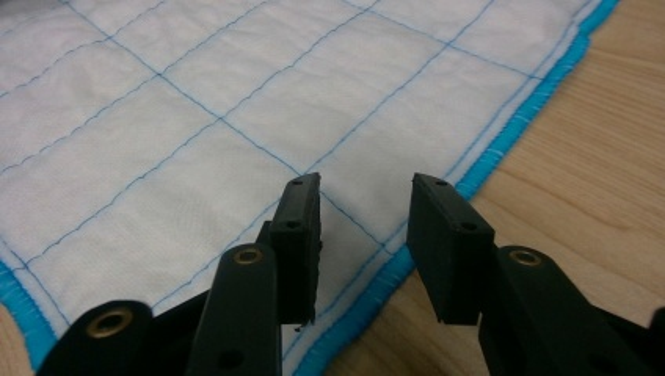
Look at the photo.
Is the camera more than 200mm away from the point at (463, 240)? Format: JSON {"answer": false}
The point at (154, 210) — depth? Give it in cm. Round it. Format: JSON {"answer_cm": 12}
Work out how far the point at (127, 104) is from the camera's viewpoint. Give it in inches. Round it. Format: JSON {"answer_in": 6}
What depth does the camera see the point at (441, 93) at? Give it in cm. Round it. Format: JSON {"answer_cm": 14}
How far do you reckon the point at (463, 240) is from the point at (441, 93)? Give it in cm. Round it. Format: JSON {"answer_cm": 9}
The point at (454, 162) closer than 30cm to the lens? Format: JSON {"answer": true}
